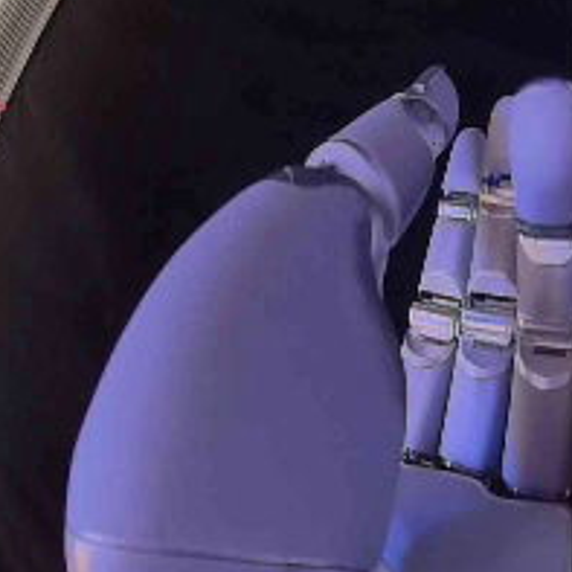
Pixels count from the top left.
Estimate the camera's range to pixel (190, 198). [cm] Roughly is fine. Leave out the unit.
77

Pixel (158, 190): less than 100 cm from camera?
yes

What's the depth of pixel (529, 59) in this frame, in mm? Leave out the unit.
543

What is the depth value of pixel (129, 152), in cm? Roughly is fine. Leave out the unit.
86

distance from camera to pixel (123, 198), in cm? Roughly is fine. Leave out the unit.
84

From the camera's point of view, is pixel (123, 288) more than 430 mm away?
yes

